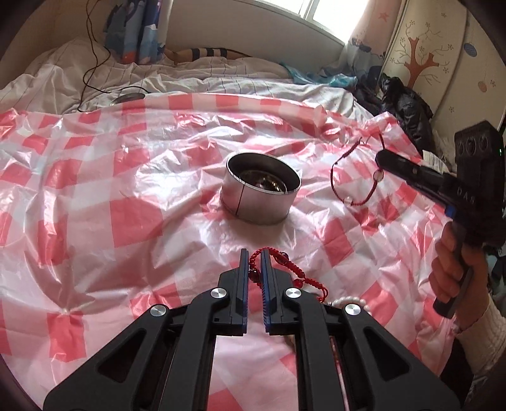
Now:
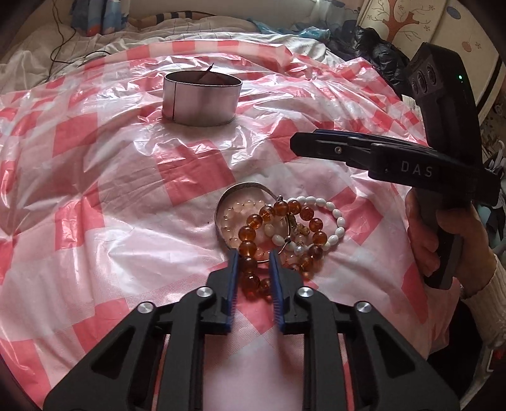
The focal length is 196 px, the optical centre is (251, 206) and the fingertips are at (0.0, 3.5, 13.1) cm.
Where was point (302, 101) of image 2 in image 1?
[345, 188]
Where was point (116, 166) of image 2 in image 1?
[193, 272]
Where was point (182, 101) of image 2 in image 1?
[246, 200]
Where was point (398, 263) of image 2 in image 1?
[405, 339]
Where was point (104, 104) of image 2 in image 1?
[161, 182]
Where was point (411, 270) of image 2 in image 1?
[413, 344]
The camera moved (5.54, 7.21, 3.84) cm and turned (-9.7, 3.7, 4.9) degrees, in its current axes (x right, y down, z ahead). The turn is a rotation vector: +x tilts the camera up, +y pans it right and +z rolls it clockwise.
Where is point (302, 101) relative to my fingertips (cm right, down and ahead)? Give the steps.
Same point in image 1: (345, 188)
Lens distortion: too large to triangulate
Depth by eye ≈ 27.1 cm
Right of the camera ≈ 8.0 cm
Down from the camera ≈ -16.7 cm
Offset = (right, down, depth) - fingertips = (8.0, -16.7, 27.1) - (0.0, 3.5, 13.1) = (8.0, -20.2, 14.0) cm
If I closed now, would that point be between the fingertips? no
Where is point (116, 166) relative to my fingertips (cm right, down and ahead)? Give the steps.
Same point in image 1: (193, 272)
Lens distortion: too large to triangulate
Depth by eye ≈ 13.8 cm
Right of the camera ≈ -11.8 cm
Down from the camera ≈ -3.4 cm
Offset = (right, down, depth) - fingertips = (-11.8, -3.4, 13.8) - (0.0, 3.5, 13.1) = (-11.8, -6.9, 0.7) cm
If I closed now, would that point be between the fingertips? no
